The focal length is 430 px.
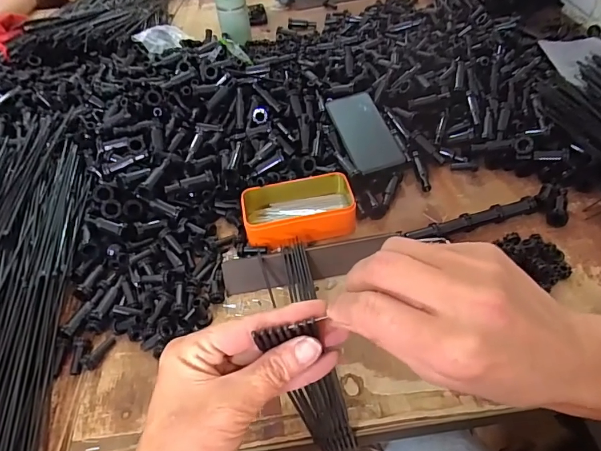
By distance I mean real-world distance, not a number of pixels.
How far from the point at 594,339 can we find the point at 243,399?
0.184 m

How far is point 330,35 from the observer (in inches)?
35.96

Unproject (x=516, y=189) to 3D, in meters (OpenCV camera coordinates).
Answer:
(0.303, -0.051, 0.588)

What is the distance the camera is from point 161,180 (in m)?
0.587

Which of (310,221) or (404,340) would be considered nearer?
(404,340)

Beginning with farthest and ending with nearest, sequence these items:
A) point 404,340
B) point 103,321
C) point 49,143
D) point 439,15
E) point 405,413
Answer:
point 439,15 > point 49,143 > point 103,321 > point 405,413 > point 404,340

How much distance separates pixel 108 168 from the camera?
59.9cm

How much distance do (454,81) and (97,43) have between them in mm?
675

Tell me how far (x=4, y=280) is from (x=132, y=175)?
192mm

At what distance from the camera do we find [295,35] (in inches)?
36.53

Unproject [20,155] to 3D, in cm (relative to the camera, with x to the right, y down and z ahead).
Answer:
(-40.6, -10.2, 63.5)

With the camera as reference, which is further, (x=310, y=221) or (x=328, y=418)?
(x=310, y=221)

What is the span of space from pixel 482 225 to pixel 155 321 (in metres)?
0.421

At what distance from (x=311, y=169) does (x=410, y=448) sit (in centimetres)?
35.8

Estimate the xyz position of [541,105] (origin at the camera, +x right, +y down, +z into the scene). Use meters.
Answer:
(0.357, -0.178, 0.618)

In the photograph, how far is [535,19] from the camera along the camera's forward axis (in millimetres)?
847

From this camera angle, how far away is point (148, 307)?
1.608 ft

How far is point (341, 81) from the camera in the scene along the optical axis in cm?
71.6

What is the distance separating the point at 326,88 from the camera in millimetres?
711

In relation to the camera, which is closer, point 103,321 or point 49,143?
point 103,321

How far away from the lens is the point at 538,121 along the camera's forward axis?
610 millimetres

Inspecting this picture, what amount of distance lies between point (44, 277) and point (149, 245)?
0.120 metres

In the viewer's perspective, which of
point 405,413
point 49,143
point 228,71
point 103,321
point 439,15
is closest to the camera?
point 405,413
